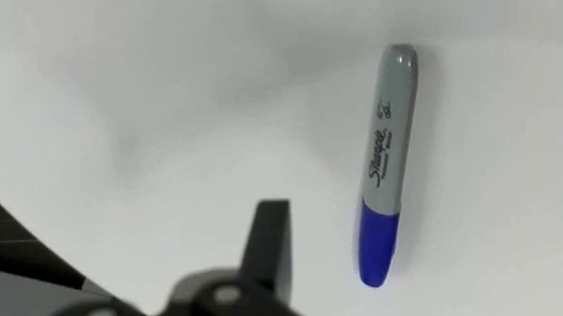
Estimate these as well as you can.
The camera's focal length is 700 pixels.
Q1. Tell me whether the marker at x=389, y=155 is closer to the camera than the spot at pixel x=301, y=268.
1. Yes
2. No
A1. 1. Yes

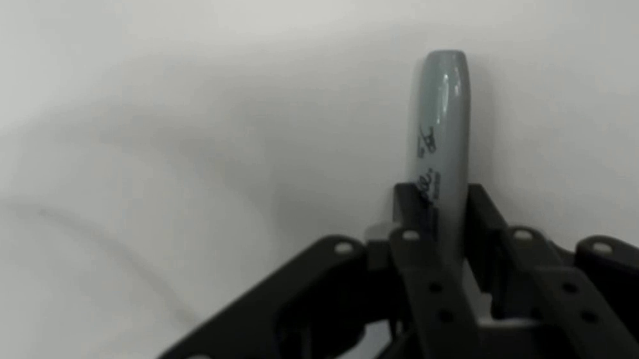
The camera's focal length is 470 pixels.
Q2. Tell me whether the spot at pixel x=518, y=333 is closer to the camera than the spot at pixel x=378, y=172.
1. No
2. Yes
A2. 2. Yes

